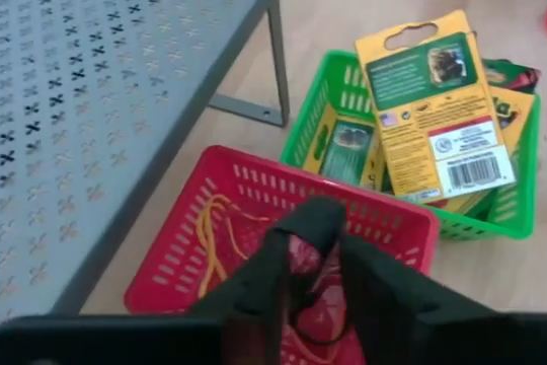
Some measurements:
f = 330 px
Does the green tray seen at (510, 207) have to be shifted right or left in the frame to come in line with the gripper?
(a) left
(b) right
Answer: (a) left
Relative to the green tray seen at (510, 207), tell me if the red tray seen at (176, 252) is right or left in the image.
(a) right
(b) left
Answer: (b) left
Should the gripper go down or up in the frame to widen its gap from the red tray seen at (176, 252)?
(a) down
(b) up
Answer: (b) up
Is 4cm of forward travel too little to carry the fingertips to the point where they line up with the green tray seen at (510, 207)?
(a) No
(b) Yes
Answer: (b) Yes
